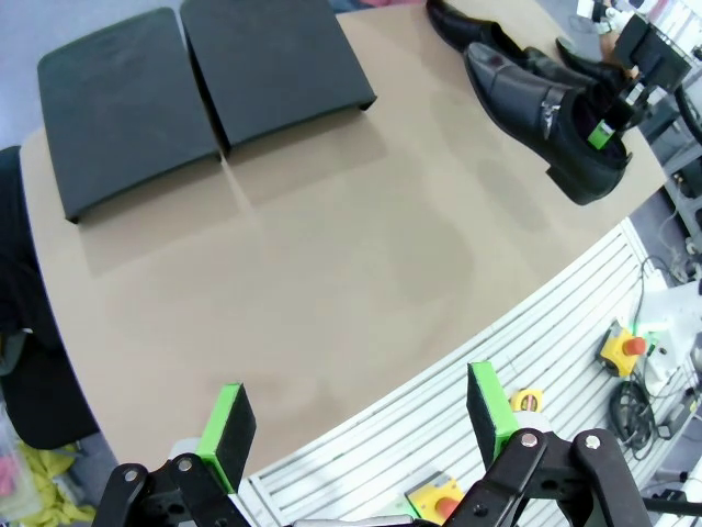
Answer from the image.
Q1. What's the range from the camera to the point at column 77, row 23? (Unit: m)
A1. 1.491 m

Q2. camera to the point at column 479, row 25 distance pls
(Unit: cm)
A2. 59.2 cm

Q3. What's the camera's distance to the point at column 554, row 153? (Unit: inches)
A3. 16.7 in

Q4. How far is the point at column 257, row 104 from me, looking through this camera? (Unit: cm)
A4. 46.9 cm

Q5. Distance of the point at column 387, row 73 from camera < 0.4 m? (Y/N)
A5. N

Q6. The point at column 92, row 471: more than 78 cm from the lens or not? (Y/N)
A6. Y

